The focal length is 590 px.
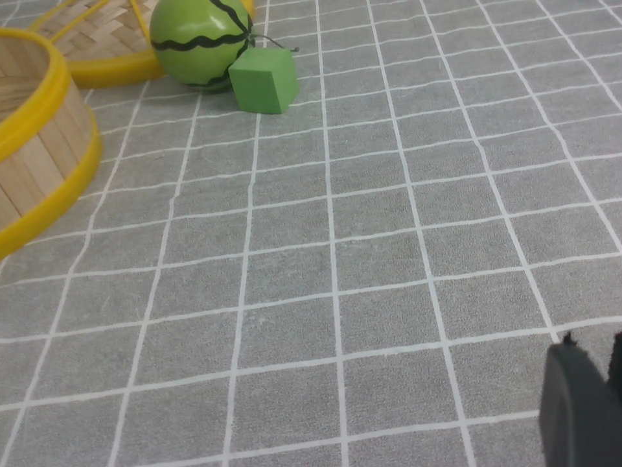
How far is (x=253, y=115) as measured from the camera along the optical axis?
431 millimetres

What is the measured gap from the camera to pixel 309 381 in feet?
0.841

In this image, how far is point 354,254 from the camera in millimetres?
309

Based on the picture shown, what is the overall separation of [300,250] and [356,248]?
0.031 m

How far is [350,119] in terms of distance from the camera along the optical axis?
40.5 centimetres

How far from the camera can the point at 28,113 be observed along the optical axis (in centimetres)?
35.1

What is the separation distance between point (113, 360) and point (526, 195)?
228 millimetres

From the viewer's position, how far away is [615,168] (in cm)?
31.8

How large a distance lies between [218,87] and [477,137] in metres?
0.205

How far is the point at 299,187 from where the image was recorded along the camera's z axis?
360mm

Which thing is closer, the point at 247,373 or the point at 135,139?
the point at 247,373

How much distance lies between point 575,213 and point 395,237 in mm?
95

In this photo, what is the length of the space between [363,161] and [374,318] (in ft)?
0.414

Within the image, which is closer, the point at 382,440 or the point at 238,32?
the point at 382,440

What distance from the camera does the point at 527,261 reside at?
28.2 centimetres

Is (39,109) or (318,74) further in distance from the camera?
(318,74)

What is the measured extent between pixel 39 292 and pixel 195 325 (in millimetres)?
98

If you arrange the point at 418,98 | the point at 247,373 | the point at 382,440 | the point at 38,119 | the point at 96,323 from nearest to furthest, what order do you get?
1. the point at 382,440
2. the point at 247,373
3. the point at 96,323
4. the point at 38,119
5. the point at 418,98

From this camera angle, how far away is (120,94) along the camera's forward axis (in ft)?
1.606

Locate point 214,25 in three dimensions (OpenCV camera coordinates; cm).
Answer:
(-6.5, -14.3, 41.5)

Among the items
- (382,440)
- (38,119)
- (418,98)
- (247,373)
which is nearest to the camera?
(382,440)

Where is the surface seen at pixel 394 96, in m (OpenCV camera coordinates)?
(0.059, -0.098, 0.418)

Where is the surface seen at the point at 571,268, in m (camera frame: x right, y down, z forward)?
(0.124, 0.017, 0.273)
